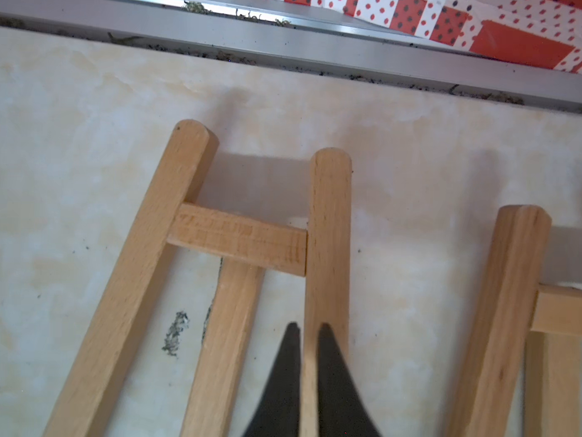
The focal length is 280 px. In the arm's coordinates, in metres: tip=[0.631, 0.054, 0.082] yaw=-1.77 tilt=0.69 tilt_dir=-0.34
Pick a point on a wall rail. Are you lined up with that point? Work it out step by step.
Wall rail: pixel (289, 38)
Spot straight below the gripper: (304, 342)
Error right in the picture: about -0.004 m
Error up in the picture: about 0.162 m
Picture right, in the arm's axes = (cos(yaw), sin(yaw)) = (cos(-1.77), sin(-1.77)) = (-0.198, -0.980)
Picture up, in the arm's axes = (-sin(yaw), cos(yaw)) = (0.980, -0.198)
Move = error right * picture right + error up * picture up = -0.004 * (-0.198, -0.980) + 0.162 * (0.980, -0.198) = (0.160, -0.028) m
New position = tip + move = (0.631, 0.054) + (0.160, -0.028) = (0.791, 0.026) m
Distance to move = sqrt(0.160^2 + (-0.028)^2) = 0.162 m
Lined up (within 0.02 m)? 0.162 >= 0.02, so no
